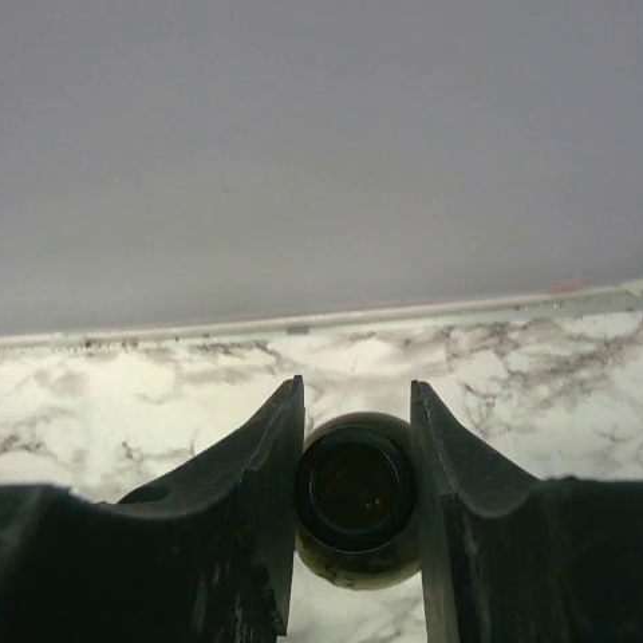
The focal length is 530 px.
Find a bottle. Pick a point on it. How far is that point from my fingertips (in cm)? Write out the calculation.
Where the fingertips would meet: pixel (362, 394), depth ≈ 14.9 cm
Bottle: pixel (356, 498), depth ≈ 12.1 cm
Forward = object depth - fingertip depth = 12.1 - 14.9 = -2.8 cm
Right of the fingertips ≈ 0.0 cm
Down from the fingertips ≈ 2.1 cm
Total distance = sqrt(forward^2 + right^2 + down^2) = sqrt((-2.8)^2 + 0.0^2 + 2.1^2) = 3.5 cm
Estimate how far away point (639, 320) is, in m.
0.470
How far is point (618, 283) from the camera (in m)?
0.488
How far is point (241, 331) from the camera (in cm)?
45.0
